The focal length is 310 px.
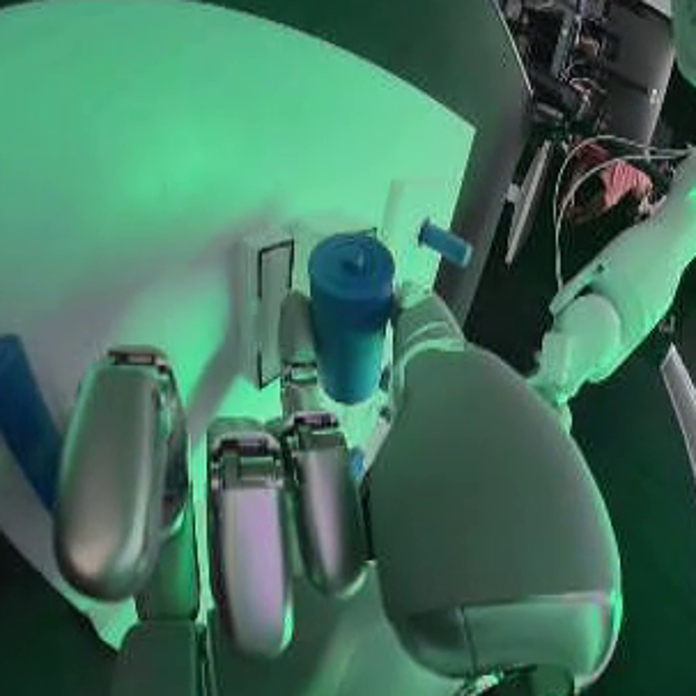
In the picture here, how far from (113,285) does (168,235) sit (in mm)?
21

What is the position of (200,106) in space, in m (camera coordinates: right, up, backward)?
(-0.045, 0.060, -0.080)

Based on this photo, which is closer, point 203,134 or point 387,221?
point 203,134

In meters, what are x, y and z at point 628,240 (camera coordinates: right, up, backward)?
(0.361, 0.124, -0.296)

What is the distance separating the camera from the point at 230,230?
0.108 meters

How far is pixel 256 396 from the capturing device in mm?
155

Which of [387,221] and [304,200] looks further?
[387,221]

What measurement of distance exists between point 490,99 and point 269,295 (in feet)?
1.048

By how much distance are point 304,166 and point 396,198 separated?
8.4cm

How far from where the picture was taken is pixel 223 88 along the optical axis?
0.083 metres

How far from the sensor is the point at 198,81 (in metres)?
0.076

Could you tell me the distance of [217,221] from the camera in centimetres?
10.2

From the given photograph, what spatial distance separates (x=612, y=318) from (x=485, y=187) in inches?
8.86

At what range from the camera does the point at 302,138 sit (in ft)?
0.386

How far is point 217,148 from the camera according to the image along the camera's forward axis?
0.297ft

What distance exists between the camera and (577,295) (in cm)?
32.0

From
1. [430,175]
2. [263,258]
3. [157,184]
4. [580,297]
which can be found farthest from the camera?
[580,297]

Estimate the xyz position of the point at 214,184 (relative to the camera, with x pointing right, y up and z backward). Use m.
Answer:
(-0.045, 0.045, -0.095)

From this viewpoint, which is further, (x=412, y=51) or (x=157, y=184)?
(x=412, y=51)

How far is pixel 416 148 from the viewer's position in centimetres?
19.4

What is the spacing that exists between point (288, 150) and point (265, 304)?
0.050 metres

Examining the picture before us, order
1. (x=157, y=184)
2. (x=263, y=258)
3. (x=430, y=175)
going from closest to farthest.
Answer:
(x=157, y=184) < (x=263, y=258) < (x=430, y=175)

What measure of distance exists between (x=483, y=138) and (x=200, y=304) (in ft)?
1.124
